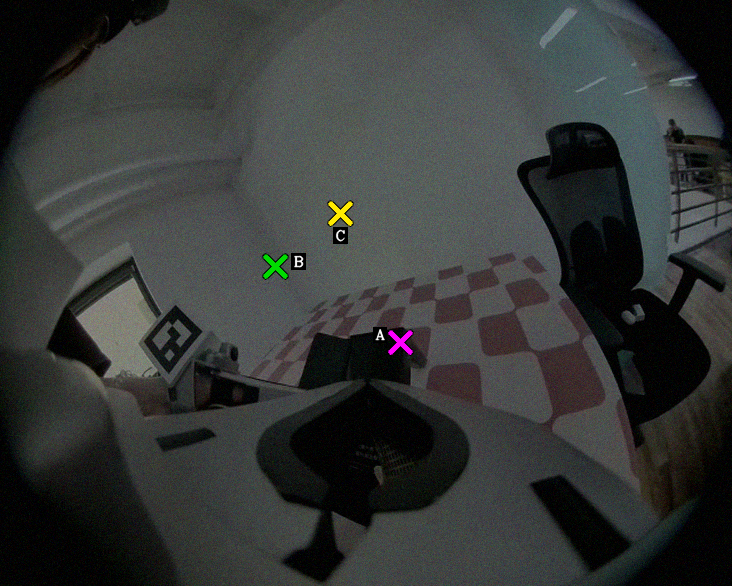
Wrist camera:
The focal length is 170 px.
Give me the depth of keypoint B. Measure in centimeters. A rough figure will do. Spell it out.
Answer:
One hundred fifty-four centimetres
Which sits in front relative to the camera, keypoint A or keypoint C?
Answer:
Keypoint A
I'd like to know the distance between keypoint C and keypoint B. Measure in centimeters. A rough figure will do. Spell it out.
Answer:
Ninety centimetres
